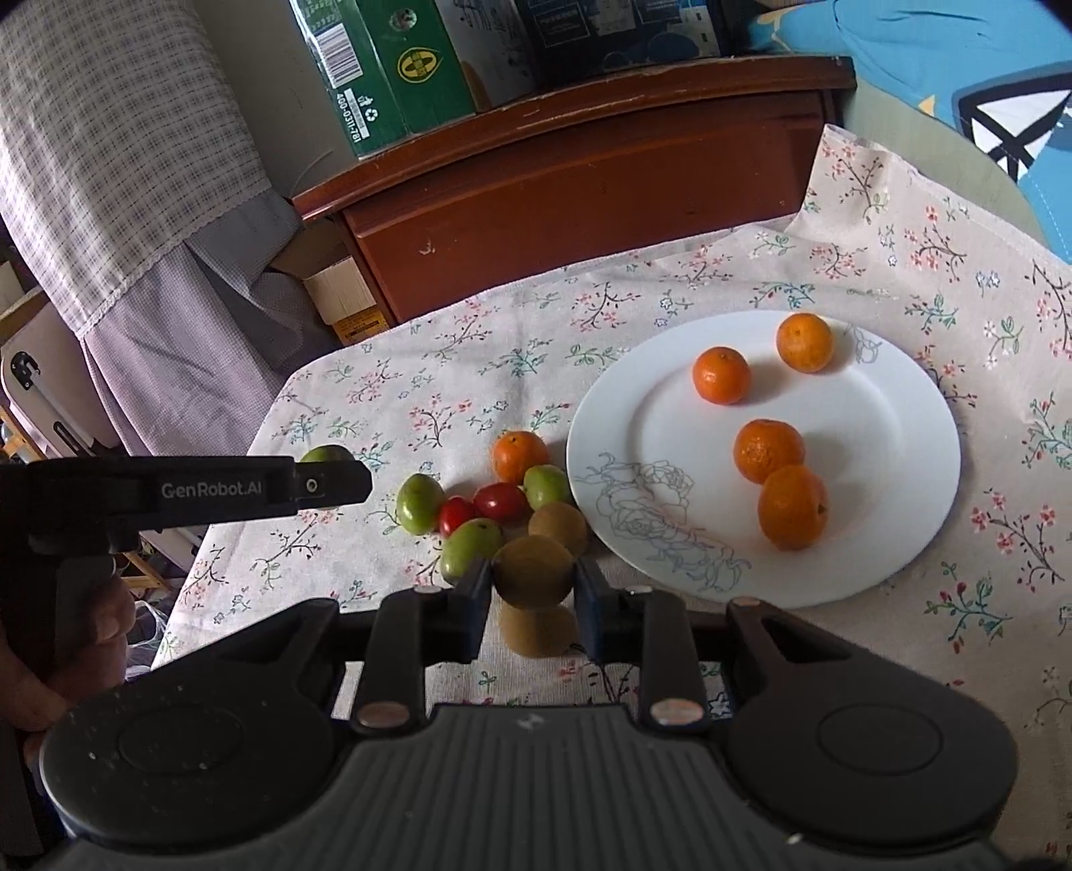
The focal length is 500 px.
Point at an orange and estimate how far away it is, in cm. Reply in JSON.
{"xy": [518, 456], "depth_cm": 25.9}
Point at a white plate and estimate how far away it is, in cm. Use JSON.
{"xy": [871, 429], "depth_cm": 21.0}
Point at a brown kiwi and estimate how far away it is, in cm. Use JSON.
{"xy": [534, 571], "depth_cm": 13.2}
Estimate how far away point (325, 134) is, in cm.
67.9
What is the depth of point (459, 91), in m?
0.305
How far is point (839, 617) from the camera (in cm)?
16.0
